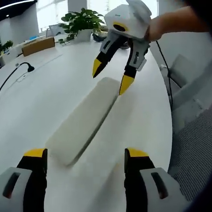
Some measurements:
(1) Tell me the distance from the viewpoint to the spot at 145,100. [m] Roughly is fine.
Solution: Roughly 0.27 metres
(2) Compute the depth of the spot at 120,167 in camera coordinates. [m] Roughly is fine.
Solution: Roughly 0.15 metres
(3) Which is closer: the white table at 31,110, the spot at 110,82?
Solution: The white table at 31,110
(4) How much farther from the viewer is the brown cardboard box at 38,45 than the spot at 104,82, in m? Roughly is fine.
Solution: Roughly 0.22 metres
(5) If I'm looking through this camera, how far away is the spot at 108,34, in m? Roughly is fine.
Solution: Roughly 0.17 metres
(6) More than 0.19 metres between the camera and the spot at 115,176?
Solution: No
